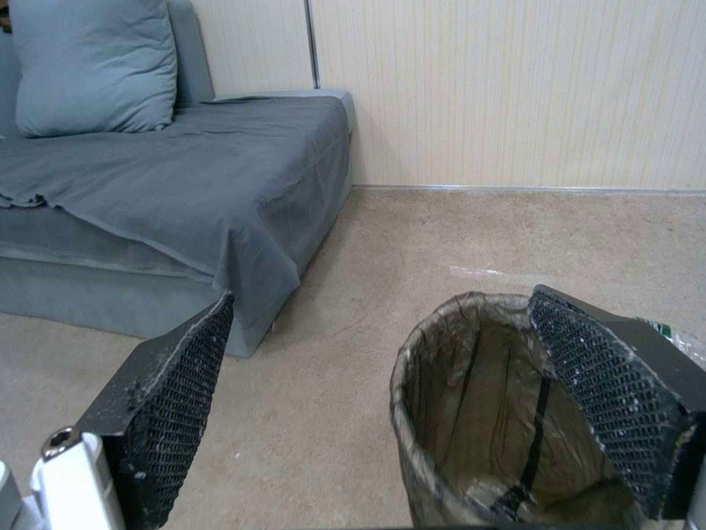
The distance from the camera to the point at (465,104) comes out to 122 cm.
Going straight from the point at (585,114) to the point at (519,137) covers 19 cm.
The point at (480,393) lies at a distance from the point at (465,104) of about 91 cm.
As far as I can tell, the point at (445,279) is 97 cm from the camera.
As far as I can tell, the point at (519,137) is 121 cm from the camera.
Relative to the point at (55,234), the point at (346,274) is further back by 26 cm.
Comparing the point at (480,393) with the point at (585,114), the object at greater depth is the point at (585,114).
